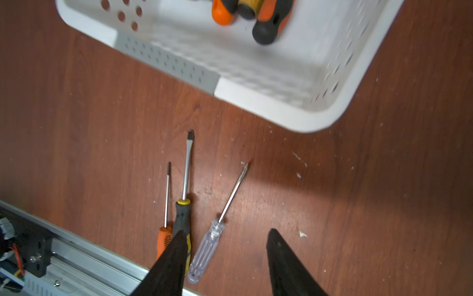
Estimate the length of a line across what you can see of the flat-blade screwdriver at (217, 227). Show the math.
Real span ≈ 14.0 cm
Opposite edges: (190, 282), (248, 166)
Span in pixels = √((248 − 190)² + (282 − 166)²) = 130 px
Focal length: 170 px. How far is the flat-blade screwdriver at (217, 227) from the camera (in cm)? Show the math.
Distance from the camera = focal length × real span ÷ span in pixels = 170 × 14.0 ÷ 130 = 18.3 cm
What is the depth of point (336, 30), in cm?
14.8
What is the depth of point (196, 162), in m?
0.19
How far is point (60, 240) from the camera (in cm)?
25.6
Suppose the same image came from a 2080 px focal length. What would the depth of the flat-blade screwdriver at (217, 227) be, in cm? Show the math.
Distance from the camera = focal length × real span ÷ span in pixels = 2080 × 14.0 ÷ 130 = 224.0 cm
